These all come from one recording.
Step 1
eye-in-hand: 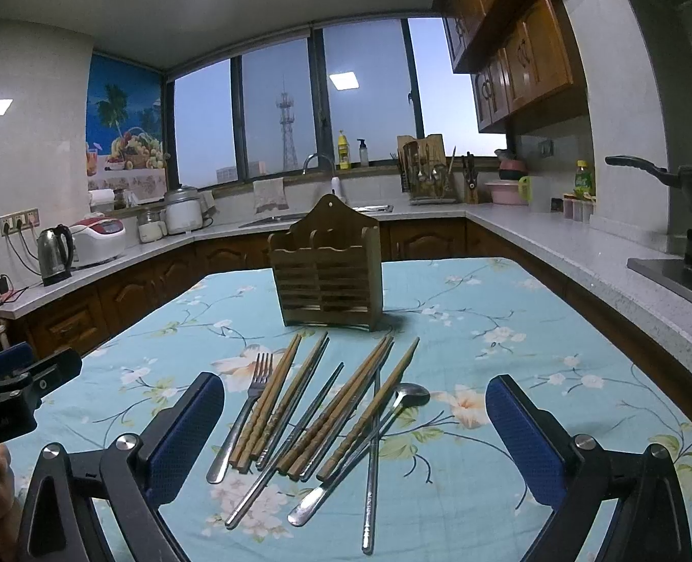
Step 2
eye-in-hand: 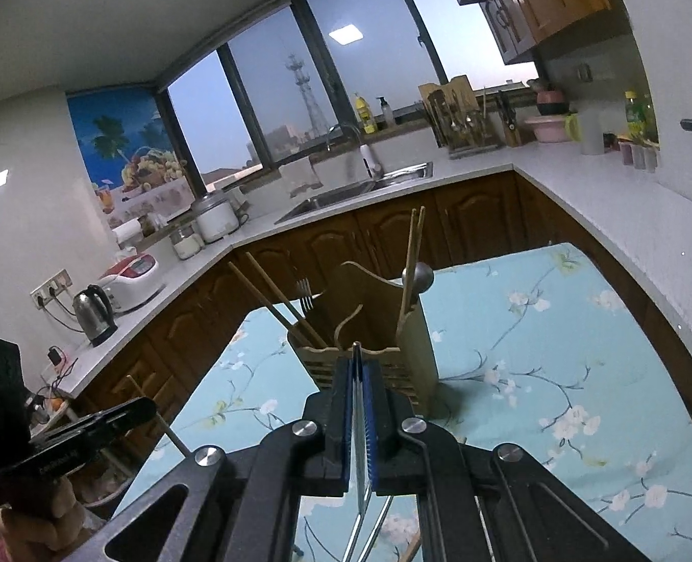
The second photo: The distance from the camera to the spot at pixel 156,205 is 191 cm.
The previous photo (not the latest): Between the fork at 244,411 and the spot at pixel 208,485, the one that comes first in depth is the spot at pixel 208,485.
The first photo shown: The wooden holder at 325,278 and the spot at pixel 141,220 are 189 cm apart.
